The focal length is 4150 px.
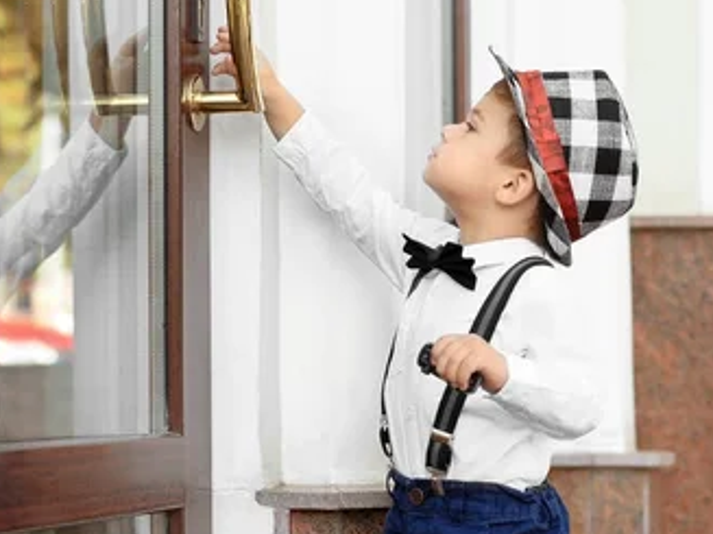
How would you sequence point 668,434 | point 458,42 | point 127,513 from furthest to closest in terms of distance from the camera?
point 668,434 → point 458,42 → point 127,513

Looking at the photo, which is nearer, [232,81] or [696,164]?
[232,81]

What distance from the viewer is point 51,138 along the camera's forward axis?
5.68m

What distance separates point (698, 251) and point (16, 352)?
5.35 m

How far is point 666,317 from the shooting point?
34.8ft

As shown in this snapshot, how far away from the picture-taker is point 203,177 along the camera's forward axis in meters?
6.61

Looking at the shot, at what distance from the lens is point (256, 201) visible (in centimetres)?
678

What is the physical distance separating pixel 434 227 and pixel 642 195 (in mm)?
4391

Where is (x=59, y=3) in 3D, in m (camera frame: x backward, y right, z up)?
(-5.77, -0.41, 0.37)

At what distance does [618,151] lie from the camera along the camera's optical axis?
660cm

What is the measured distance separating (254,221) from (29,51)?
1.27 meters

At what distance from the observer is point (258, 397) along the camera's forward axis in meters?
6.79

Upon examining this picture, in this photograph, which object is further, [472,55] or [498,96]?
[472,55]

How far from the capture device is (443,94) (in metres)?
7.98

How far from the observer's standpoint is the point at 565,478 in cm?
908

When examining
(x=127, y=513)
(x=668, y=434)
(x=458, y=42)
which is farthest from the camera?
(x=668, y=434)

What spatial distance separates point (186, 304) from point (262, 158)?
44 cm

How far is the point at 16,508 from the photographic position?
202 inches

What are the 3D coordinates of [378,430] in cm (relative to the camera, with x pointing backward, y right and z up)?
(-690, 4, -27)

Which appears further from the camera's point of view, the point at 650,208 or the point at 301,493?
the point at 650,208

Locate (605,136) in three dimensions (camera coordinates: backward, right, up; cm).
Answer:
(-658, 39, 21)

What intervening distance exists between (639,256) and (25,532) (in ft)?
18.1

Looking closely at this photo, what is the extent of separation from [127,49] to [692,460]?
15.2ft
